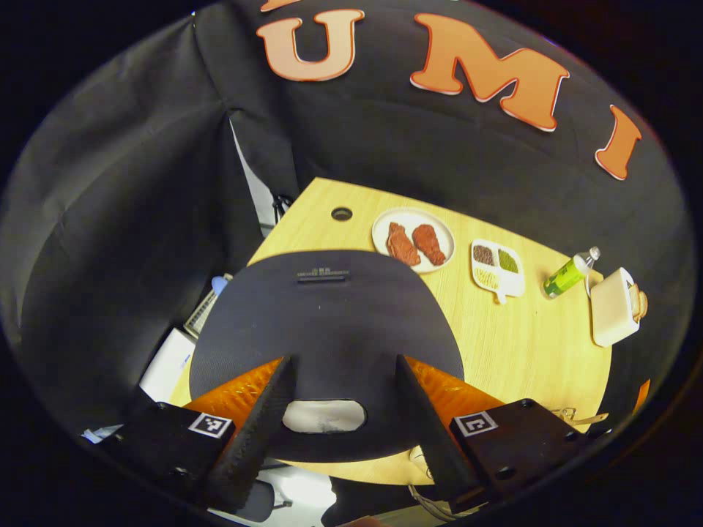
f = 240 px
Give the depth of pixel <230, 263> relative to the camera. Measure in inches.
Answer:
45.3 inches
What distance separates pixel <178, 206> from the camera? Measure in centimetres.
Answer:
63.1 centimetres
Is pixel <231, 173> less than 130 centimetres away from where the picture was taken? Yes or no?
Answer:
Yes
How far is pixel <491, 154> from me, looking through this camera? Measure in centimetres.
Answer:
43.6 centimetres
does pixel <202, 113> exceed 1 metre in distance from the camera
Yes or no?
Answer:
No
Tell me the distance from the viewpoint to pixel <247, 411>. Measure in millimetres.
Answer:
76 millimetres
